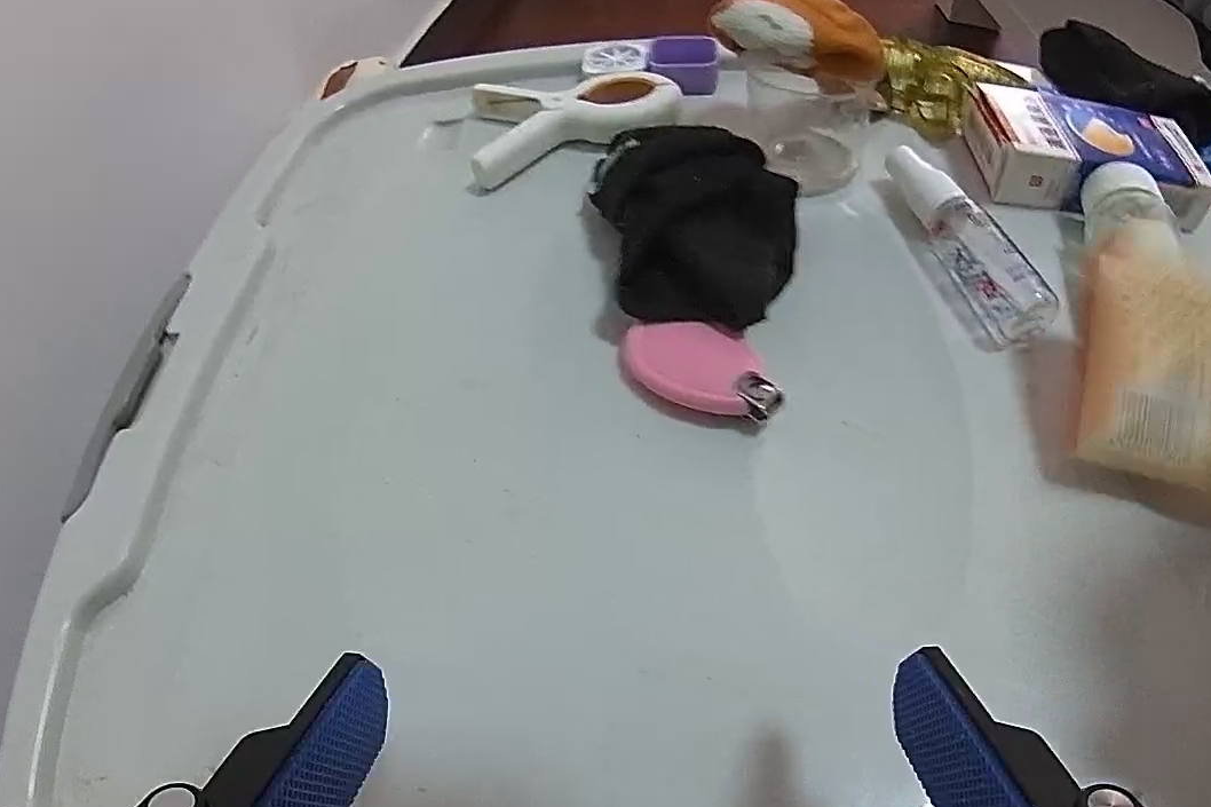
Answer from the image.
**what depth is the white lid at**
roughly 18.4 centimetres

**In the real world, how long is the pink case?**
roughly 4.9 centimetres

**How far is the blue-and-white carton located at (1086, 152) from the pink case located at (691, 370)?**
roughly 19.3 centimetres

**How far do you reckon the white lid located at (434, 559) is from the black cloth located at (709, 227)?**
roughly 12.6 centimetres

